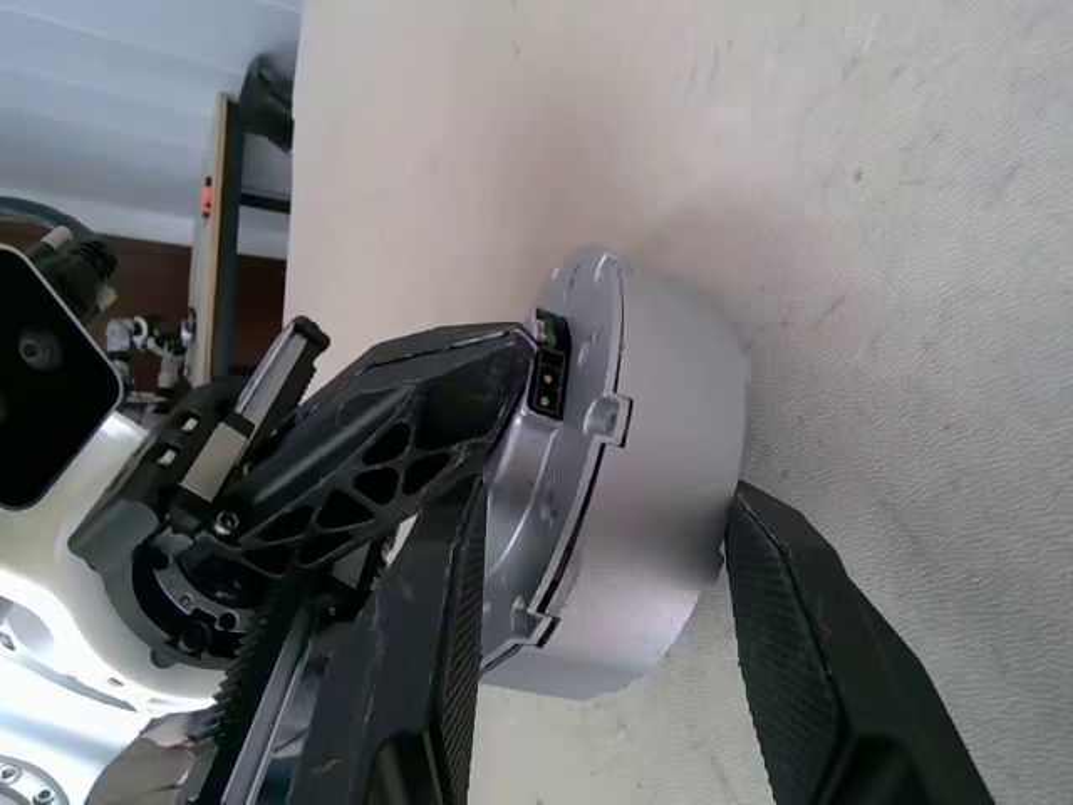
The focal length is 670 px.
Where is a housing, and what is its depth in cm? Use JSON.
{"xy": [663, 438], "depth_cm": 9.9}
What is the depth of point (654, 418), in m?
0.099
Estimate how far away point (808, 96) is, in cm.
11.8
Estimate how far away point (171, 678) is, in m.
0.146
